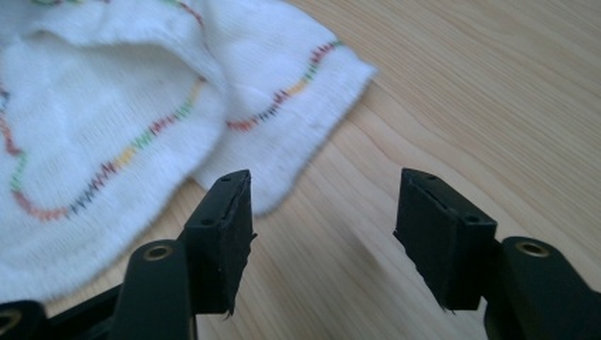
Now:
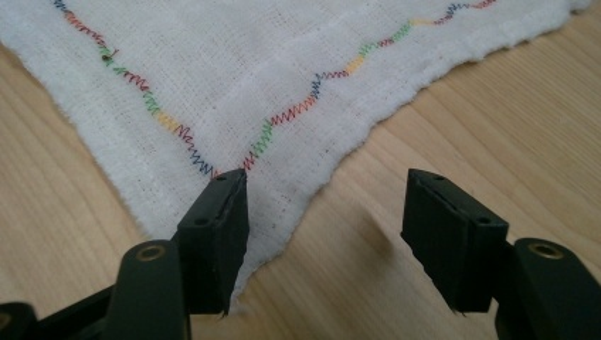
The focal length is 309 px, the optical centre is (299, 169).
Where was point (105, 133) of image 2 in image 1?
hidden
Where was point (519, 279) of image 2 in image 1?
on the gripper
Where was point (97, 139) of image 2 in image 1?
hidden
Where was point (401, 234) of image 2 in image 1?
on the gripper
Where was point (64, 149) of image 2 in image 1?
hidden
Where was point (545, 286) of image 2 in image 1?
on the gripper
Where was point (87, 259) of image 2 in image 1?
out of view
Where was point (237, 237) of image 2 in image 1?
on the gripper
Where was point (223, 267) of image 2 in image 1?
on the gripper
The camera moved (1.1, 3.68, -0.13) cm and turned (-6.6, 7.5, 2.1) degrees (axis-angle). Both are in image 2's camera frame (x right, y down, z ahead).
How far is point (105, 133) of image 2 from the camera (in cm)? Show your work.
In image 1: hidden, so can't triangulate
Depth ≈ 11.4 cm
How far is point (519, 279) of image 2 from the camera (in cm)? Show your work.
In image 1: it moves with the camera, so can't triangulate
Depth ≈ 5.8 cm
